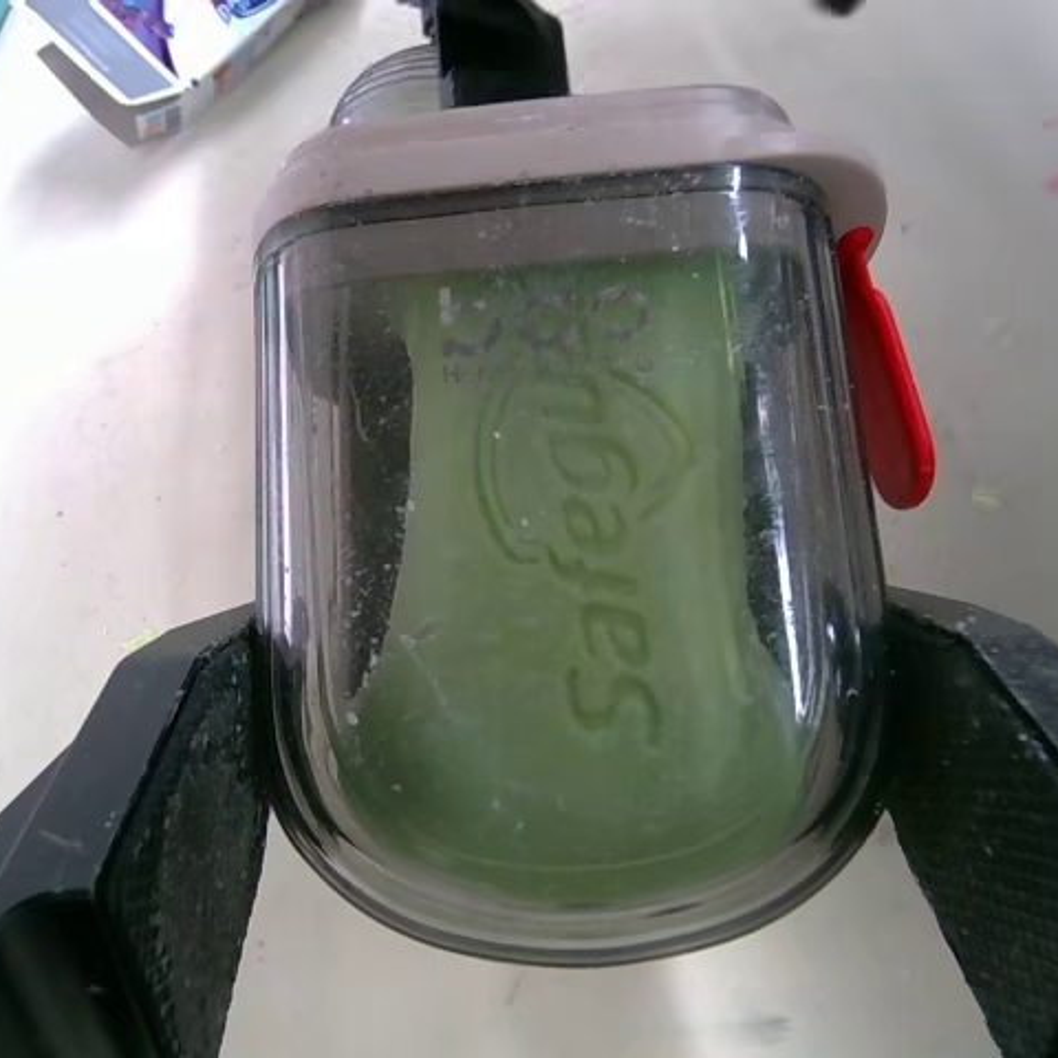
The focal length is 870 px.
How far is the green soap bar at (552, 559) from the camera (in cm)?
8.4
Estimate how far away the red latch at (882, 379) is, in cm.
9.7
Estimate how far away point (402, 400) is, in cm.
8.7
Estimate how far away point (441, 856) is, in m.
0.080
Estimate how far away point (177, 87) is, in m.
0.310
